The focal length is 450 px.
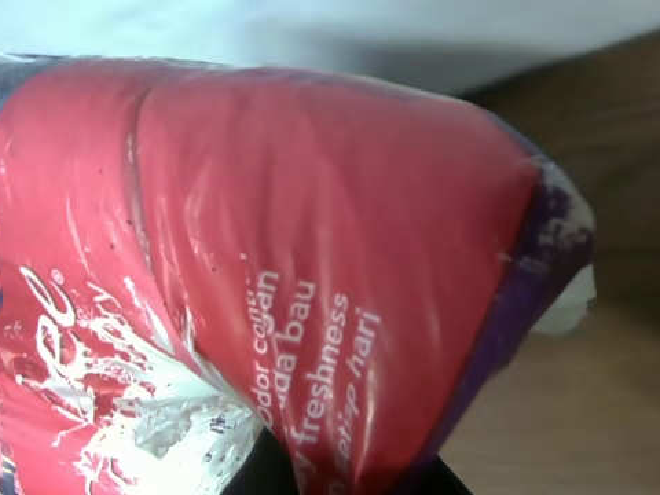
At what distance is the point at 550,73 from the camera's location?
10.04 inches

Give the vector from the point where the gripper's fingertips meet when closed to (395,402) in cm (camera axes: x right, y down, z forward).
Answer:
(0.9, -1.3, -3.4)

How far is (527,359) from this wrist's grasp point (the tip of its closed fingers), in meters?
0.16

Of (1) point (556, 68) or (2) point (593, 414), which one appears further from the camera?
(1) point (556, 68)

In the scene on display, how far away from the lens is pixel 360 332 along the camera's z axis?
0.202ft

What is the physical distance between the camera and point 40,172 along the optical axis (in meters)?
0.07

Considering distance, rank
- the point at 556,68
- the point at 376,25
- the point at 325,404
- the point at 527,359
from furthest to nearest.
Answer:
the point at 556,68 → the point at 527,359 → the point at 376,25 → the point at 325,404

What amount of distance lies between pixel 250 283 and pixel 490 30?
197 millimetres

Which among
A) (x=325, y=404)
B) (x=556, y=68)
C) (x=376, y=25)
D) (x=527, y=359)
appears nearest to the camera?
(x=325, y=404)

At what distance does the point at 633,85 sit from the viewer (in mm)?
237

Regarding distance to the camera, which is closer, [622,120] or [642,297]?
[642,297]

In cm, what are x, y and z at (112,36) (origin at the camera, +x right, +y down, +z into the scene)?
(-9.6, -9.3, 19.4)

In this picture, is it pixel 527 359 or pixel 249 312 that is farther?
pixel 527 359

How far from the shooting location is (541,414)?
0.697 ft

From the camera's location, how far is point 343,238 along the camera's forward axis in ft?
0.20

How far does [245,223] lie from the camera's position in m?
0.06

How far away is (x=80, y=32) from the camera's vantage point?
191mm

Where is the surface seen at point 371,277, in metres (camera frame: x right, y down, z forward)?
(0.006, 0.004, 0.062)

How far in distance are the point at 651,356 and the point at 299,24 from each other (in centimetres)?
21.6

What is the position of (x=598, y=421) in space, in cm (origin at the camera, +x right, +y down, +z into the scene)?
(12.2, 7.9, 20.2)

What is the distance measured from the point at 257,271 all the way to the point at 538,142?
0.23 m

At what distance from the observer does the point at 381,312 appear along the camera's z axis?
0.202ft

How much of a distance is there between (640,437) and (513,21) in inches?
7.66

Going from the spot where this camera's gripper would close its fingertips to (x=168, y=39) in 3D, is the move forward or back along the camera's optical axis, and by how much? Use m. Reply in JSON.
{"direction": "forward", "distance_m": 0.101}

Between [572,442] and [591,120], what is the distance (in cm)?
16.6

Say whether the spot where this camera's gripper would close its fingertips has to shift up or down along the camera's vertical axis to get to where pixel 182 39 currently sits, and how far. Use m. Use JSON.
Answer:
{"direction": "up", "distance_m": 0.127}

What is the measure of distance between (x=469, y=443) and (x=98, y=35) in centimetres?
25.7
